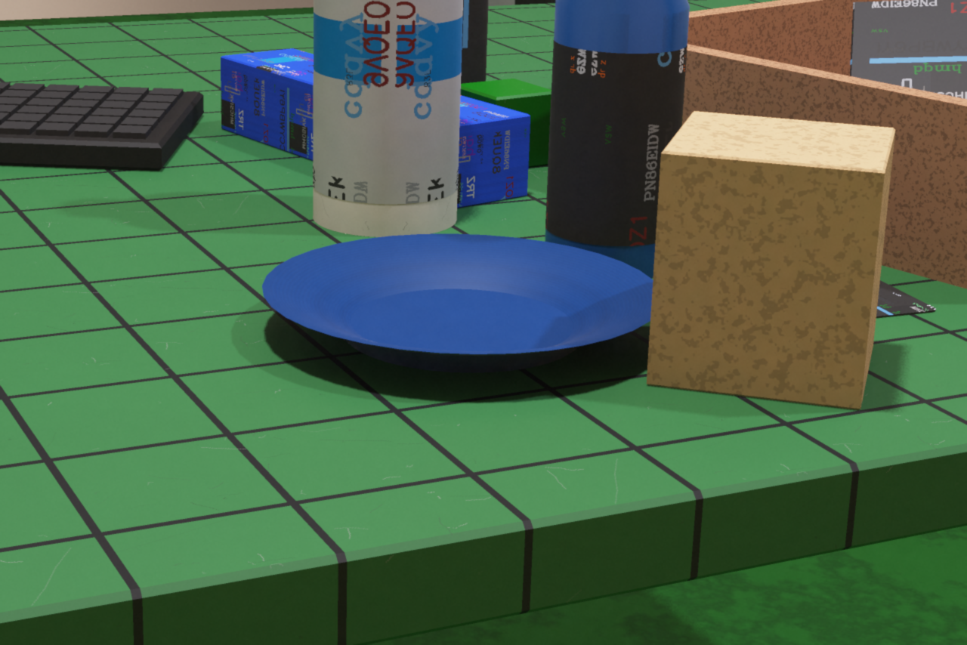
1. Is the point at (21, 165) more distant from the camera than 60 cm?
[A] No
[B] Yes
B
2. Let me know the depth of the box at pixel (769, 257).
[A] 63 cm
[B] 133 cm
A
3. How far does the point at (10, 270) sit from the plate at pixel (461, 299)?
[A] 19 cm
[B] 33 cm
A
4. What is the range offset of the point at (273, 80) behind the plate at pixel (461, 299)?
[A] 13 cm
[B] 24 cm
B
5. Estimate, in the real 3D scene, the distance from the box at pixel (769, 257) to the point at (817, 157). A rough figure will do.
4 cm
